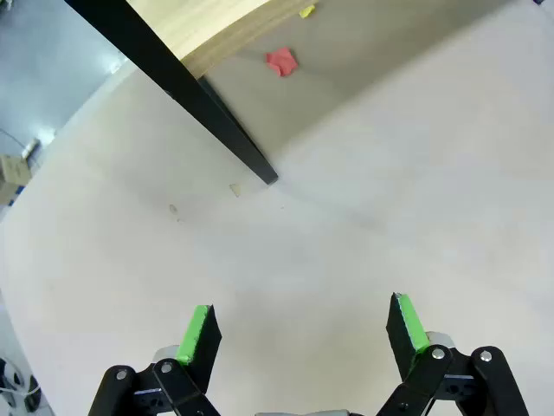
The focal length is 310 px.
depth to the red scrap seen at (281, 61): 26.9 centimeters
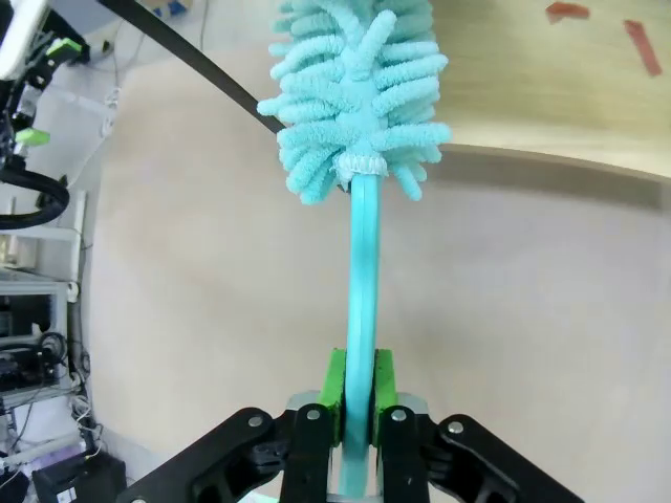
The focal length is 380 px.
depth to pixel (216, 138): 45.9 centimeters
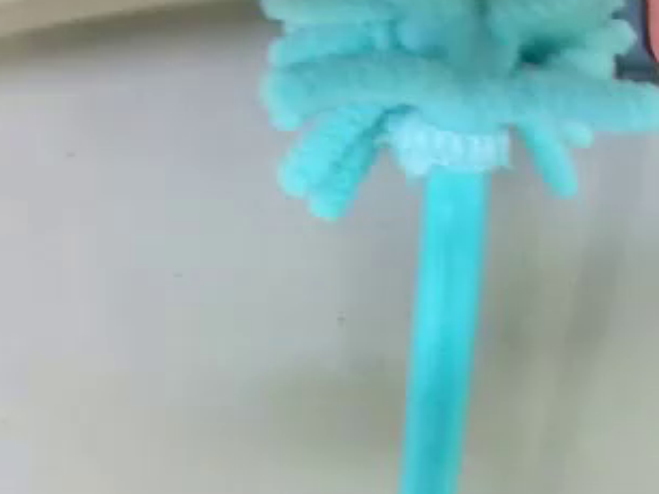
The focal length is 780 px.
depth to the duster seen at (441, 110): 11.4 centimeters
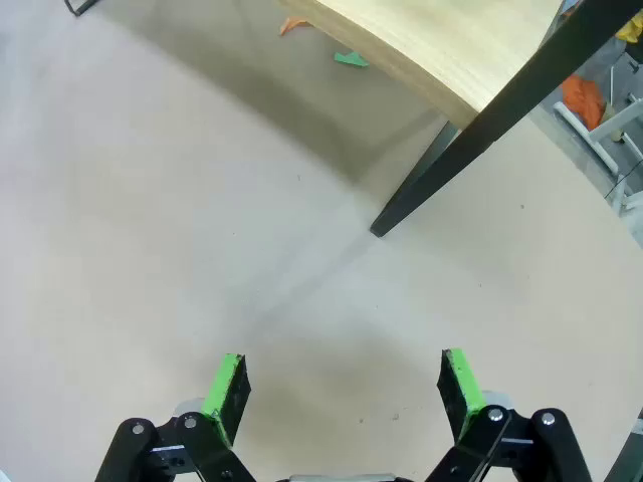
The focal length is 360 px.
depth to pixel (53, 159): 25.1 centimeters
